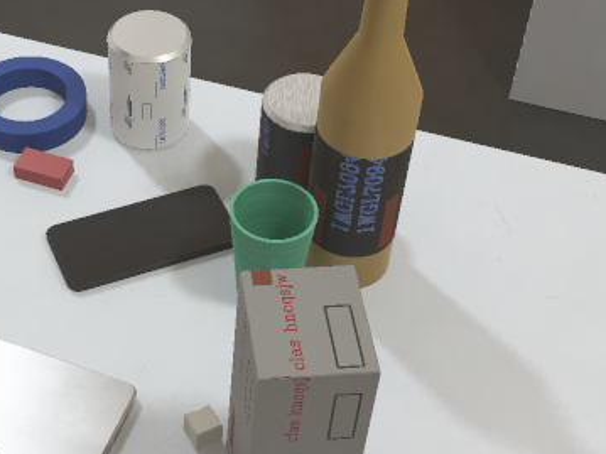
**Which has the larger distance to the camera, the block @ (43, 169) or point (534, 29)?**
Point (534, 29).

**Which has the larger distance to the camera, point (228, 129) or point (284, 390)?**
Point (228, 129).

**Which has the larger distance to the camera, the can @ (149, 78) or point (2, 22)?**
Point (2, 22).

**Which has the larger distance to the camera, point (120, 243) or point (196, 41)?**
Point (196, 41).

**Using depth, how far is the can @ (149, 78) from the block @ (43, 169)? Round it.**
~0.13 metres.

